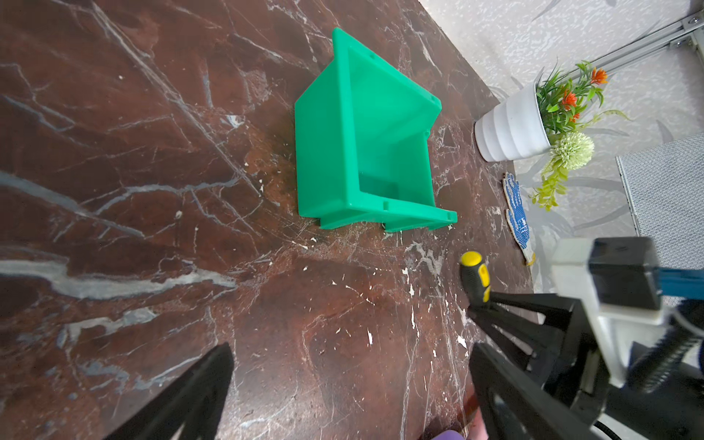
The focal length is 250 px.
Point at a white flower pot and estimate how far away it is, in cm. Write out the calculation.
Pixel: (509, 132)
Opposite edges: (503, 102), (516, 158)
Apparent span = √((516 - 503)² + (158 - 102)²) = 57 px
Real span ≈ 10.7 cm
Depth = focal length · real span / apparent span = 250 · 10.7 / 57 = 46.9 cm
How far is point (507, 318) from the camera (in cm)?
22.1
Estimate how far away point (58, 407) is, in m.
0.11
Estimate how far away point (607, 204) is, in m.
0.60
